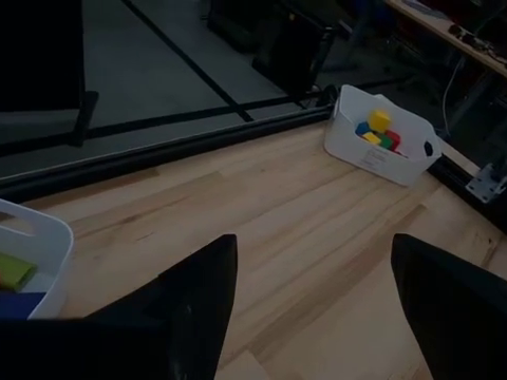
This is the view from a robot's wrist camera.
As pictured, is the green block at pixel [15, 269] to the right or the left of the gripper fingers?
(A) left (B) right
A
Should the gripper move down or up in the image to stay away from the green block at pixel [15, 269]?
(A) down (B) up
B
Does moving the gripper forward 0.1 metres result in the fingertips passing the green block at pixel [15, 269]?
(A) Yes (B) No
B
